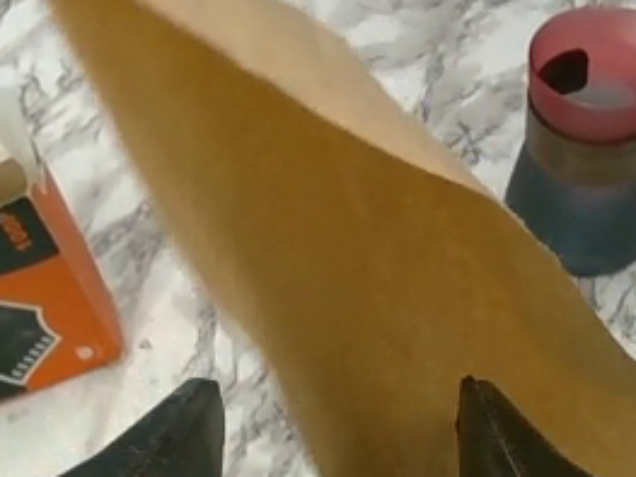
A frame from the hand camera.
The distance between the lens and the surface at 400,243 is 14.5 cm.
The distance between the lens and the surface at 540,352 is 15.1 cm.
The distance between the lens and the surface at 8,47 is 72.7 cm.
